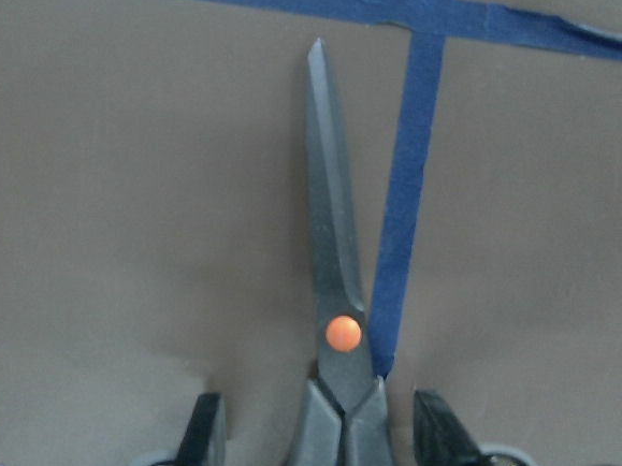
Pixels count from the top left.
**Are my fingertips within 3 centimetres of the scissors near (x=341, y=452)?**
Yes

